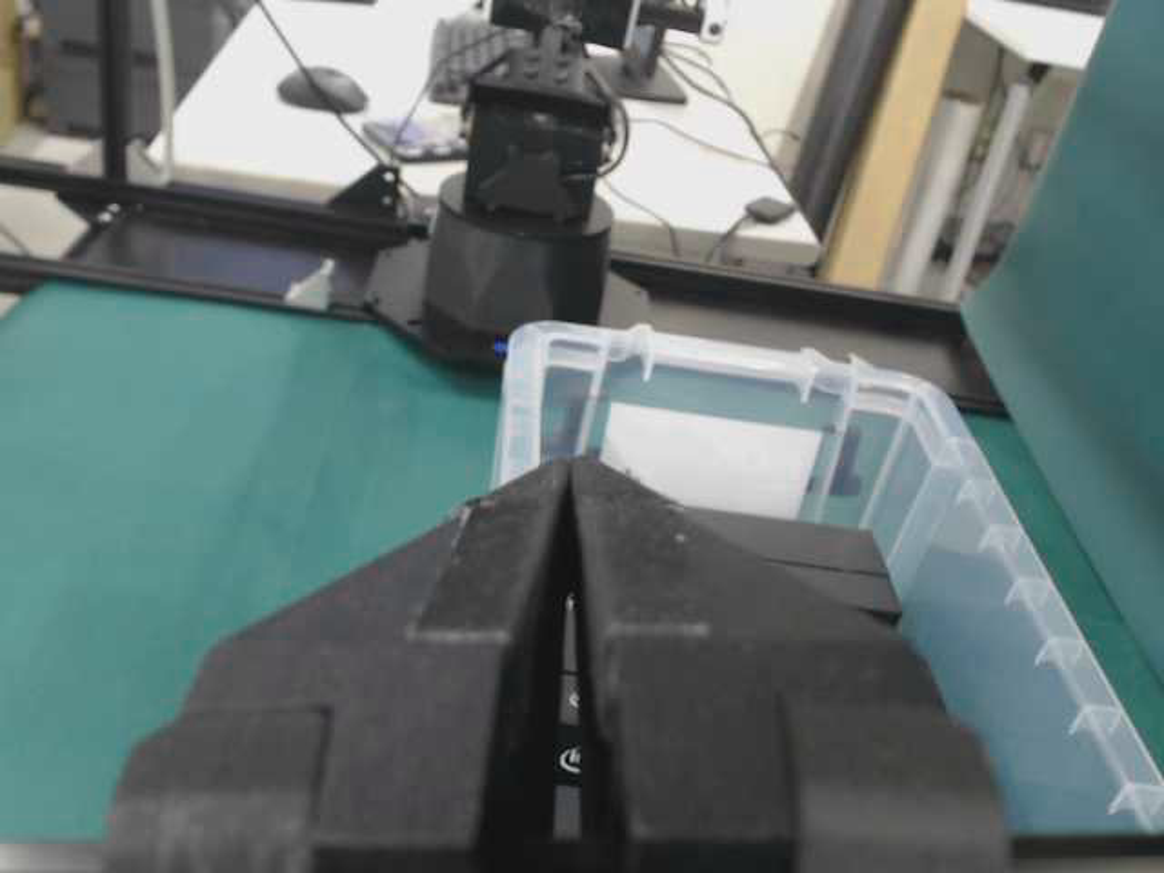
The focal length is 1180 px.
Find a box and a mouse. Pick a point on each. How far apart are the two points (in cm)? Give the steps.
Box: pixel (879, 453), depth ≈ 50.4 cm
Mouse: pixel (341, 90), depth ≈ 133.4 cm
Gap across the image ≈ 56.8 cm
Depth gap = 133.4 - 50.4 = 83.0 cm
Distance = √(gap across the image² + depth gap²) = √(56.8² + 83.0²) = 100.6 cm
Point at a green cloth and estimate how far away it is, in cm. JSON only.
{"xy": [1064, 322], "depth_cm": 80.8}
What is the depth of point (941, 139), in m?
2.78
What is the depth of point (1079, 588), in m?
0.70
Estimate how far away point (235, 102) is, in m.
1.29
